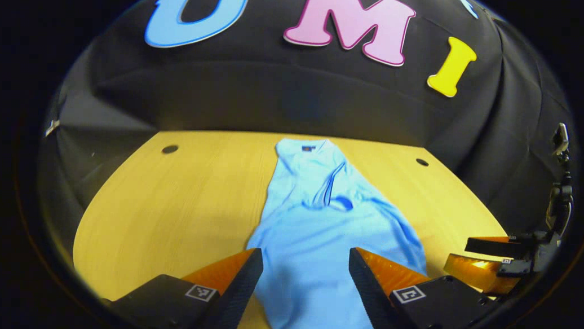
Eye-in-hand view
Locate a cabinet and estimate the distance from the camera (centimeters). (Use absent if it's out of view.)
absent
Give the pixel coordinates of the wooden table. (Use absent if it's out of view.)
<184, 200>
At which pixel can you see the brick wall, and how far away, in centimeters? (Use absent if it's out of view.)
absent
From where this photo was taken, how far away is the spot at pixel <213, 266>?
9.8 cm
